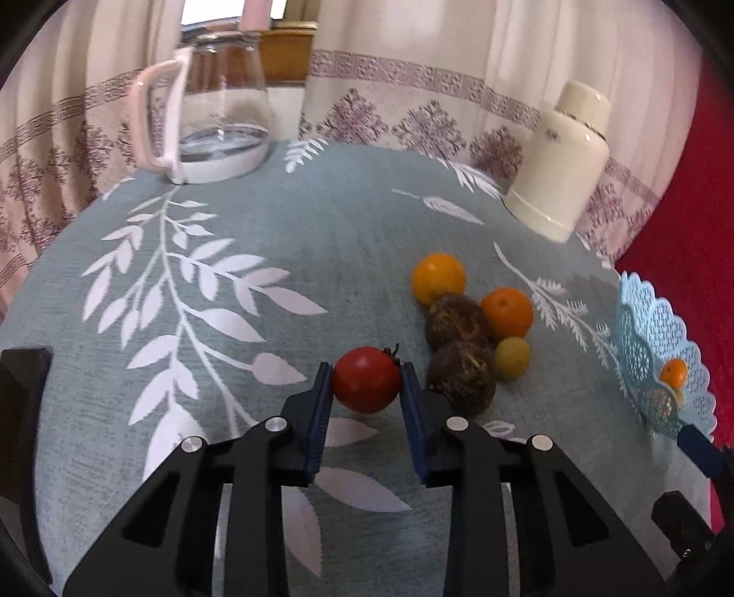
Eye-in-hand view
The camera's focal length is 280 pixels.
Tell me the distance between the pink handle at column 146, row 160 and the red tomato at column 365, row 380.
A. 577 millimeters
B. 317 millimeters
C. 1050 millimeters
B.
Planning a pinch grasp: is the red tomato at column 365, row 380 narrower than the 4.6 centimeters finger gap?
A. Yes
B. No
A.
